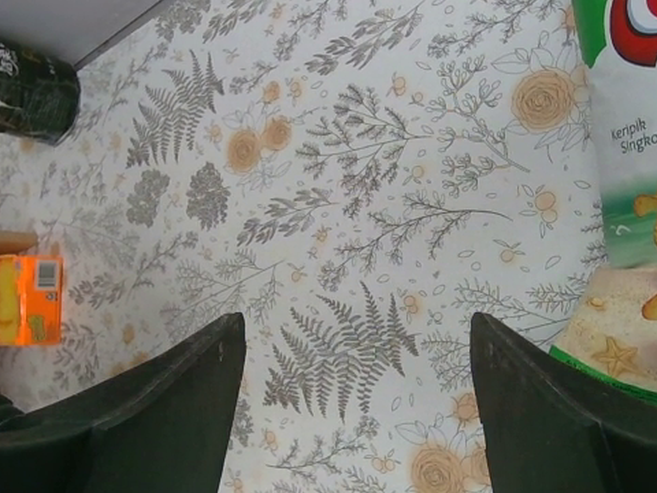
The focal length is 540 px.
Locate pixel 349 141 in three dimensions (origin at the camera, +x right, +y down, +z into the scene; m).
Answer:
(0.017, -0.082, 0.424)

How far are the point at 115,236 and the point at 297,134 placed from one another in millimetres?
263

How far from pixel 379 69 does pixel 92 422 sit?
1.239 feet

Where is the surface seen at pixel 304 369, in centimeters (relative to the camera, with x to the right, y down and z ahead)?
(-1.9, 10.0, 44.1)

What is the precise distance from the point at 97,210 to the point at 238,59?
0.249 meters

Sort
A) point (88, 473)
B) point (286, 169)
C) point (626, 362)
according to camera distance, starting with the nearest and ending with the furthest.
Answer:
point (88, 473), point (626, 362), point (286, 169)

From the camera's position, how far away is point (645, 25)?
229 mm

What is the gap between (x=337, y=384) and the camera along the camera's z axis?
42.1 centimetres

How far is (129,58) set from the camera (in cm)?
59.8

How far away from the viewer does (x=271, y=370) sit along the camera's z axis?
1.513ft

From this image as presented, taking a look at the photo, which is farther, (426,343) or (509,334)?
(426,343)

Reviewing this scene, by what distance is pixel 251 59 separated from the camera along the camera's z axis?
491 mm

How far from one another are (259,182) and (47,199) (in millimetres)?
353

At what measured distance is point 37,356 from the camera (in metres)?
0.682

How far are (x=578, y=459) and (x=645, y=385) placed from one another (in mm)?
188

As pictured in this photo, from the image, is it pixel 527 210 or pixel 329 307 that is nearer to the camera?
pixel 527 210

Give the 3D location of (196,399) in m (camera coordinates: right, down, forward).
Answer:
(-0.026, 0.031, 0.109)

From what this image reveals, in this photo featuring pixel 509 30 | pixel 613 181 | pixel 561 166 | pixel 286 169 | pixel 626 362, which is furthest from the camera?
pixel 286 169

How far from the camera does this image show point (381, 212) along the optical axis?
405 millimetres

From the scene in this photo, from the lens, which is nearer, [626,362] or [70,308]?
[626,362]

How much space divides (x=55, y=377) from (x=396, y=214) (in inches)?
19.39

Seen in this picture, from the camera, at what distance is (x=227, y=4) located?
20.16 inches

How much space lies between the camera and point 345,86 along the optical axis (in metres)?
0.429
